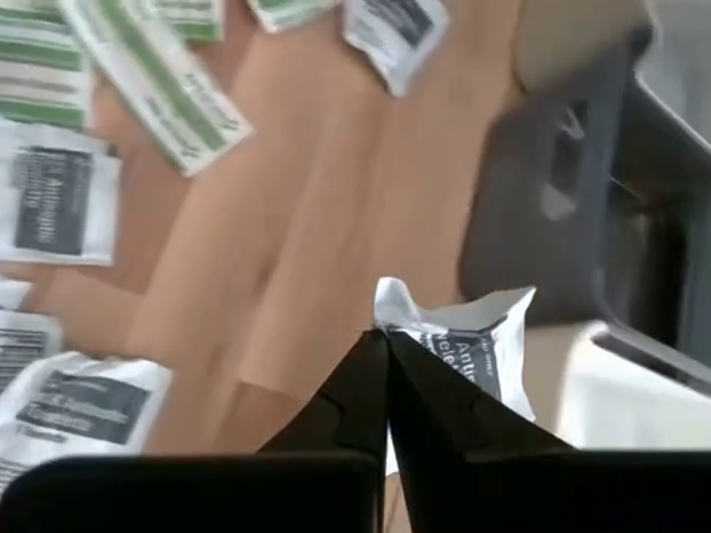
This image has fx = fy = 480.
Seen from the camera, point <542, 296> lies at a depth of 19.5 centimetres.
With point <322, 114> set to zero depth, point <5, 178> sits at -6.3 centimetres.
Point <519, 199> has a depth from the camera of 22.2 centimetres.
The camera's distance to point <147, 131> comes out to 17.6 centimetres.
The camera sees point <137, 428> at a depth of 16.7 centimetres.
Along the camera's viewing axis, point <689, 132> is 27.2 centimetres out.
